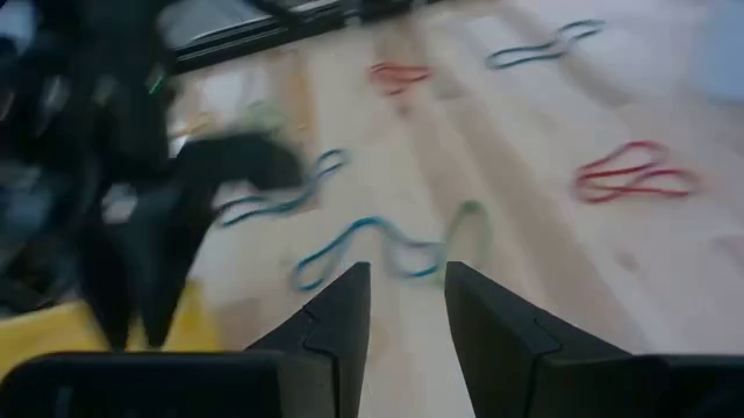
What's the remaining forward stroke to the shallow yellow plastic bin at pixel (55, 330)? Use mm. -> Roughly 94 mm.
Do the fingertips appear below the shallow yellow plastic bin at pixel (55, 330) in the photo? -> No.
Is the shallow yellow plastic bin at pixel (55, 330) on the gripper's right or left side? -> Left, as far as I can tell.
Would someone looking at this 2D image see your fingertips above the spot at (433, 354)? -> Yes.
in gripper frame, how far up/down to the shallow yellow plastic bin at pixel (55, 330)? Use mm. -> Go 94 mm down.
